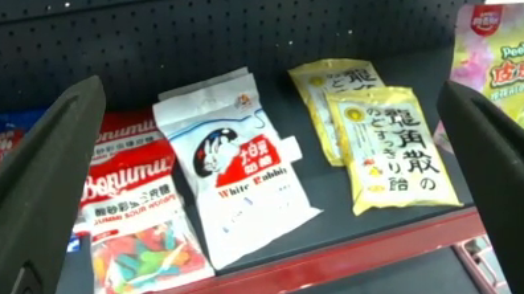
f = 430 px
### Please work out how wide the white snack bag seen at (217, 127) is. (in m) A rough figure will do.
0.12 m

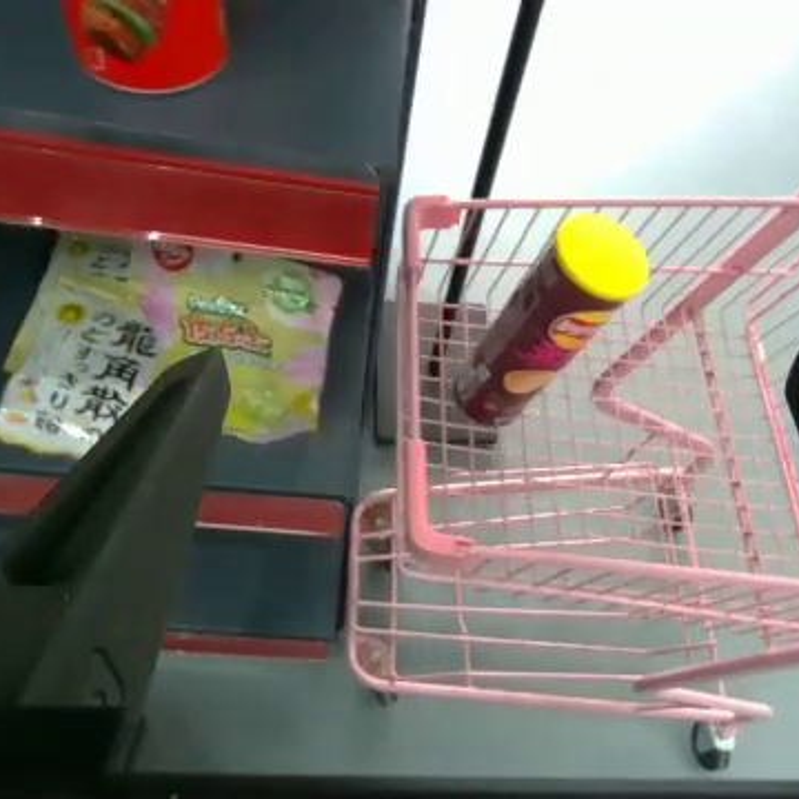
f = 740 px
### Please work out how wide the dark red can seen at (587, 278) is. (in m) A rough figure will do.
0.06 m

